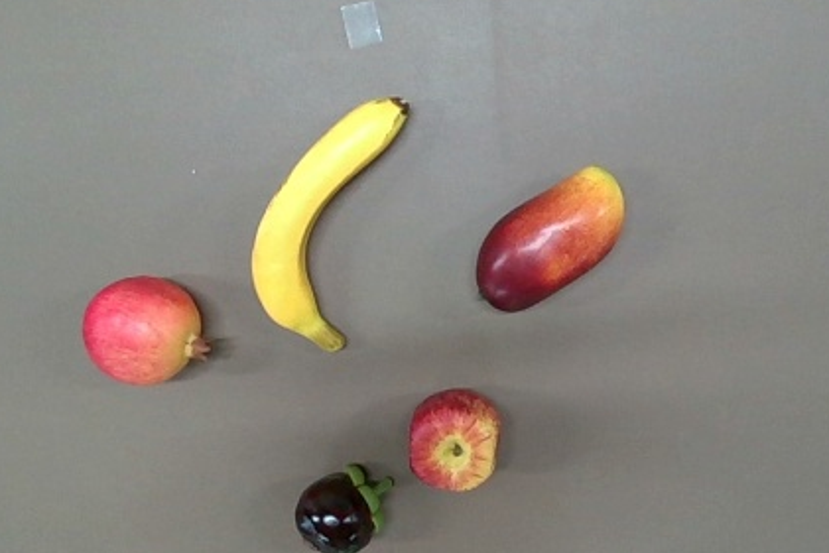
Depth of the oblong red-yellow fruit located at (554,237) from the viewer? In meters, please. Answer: 0.509 meters
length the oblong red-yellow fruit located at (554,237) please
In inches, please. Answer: 4.5 inches
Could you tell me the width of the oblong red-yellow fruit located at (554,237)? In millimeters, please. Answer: 62 millimeters
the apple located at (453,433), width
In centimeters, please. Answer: 6.2 centimeters
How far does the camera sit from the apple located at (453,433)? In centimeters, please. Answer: 52.7 centimeters
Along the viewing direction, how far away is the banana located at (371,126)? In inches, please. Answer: 20.5 inches
